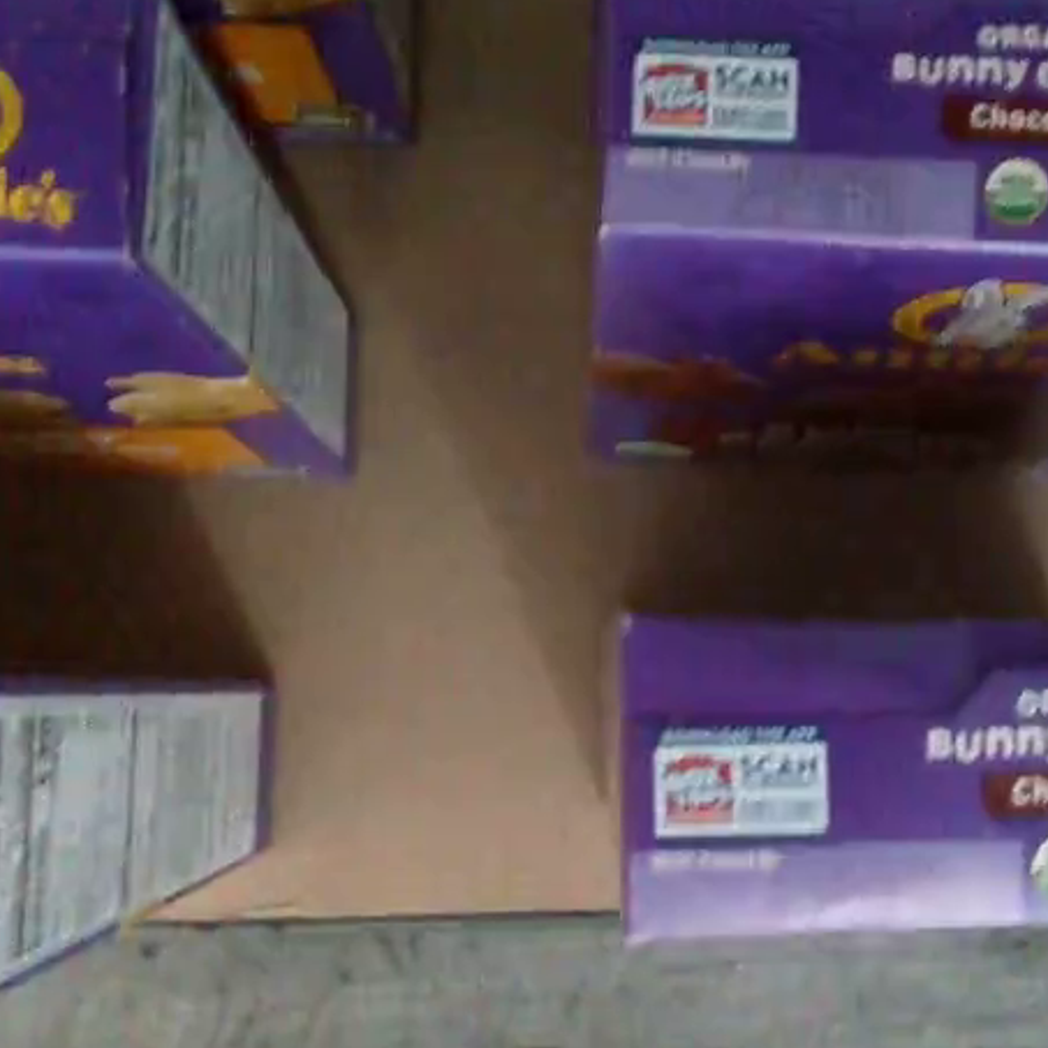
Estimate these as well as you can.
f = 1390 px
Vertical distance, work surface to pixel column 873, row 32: 20.1cm
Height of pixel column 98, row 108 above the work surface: 20.2cm
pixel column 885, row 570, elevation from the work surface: 0.0cm
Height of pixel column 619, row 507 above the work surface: 0.0cm
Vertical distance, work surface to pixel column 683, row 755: 20.3cm
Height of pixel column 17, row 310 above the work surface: 17.3cm
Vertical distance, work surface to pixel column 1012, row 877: 20.3cm
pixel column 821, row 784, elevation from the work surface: 20.4cm
